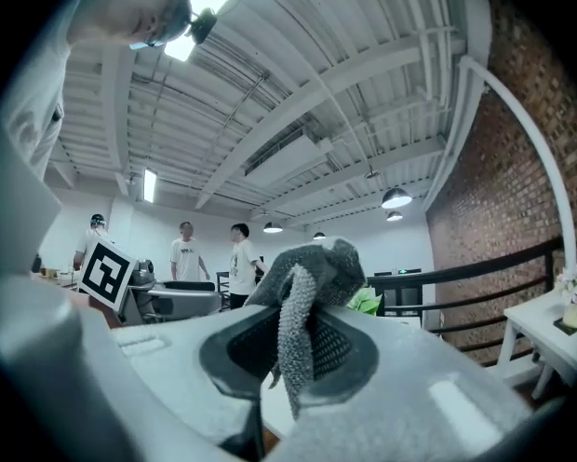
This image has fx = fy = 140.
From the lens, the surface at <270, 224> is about 3.66 m away.
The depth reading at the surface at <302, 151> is 1.88 m.
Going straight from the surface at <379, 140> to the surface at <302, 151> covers 1.45 m.
